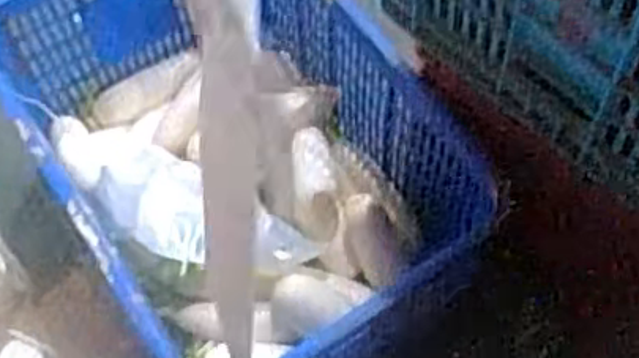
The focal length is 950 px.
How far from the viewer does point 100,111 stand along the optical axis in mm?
1421

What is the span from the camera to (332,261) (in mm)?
1280

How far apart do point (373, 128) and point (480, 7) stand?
0.40 m

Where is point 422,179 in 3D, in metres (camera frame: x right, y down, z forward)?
(0.133, 0.000, 1.228)

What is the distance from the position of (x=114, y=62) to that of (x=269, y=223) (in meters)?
0.34

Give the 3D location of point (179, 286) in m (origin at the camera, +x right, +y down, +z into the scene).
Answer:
(-0.181, 0.138, 1.250)

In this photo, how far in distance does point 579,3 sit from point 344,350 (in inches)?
22.22

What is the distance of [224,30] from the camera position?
482 mm

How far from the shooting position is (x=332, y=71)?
1.30m

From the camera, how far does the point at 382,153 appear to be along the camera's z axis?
1.27 metres

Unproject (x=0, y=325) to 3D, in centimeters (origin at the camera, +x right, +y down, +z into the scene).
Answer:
(-42.5, 19.5, 130.1)

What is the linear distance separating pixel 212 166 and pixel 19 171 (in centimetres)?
37.6

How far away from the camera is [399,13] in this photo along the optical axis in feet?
3.32

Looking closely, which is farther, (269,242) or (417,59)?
(269,242)

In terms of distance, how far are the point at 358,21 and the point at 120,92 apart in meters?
0.42

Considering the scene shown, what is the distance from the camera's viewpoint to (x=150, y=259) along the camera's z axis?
1248 millimetres

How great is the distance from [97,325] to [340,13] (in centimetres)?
52.3

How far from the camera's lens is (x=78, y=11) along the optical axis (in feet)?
4.13

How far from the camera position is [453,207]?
121.6 centimetres

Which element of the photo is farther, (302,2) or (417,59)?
(302,2)
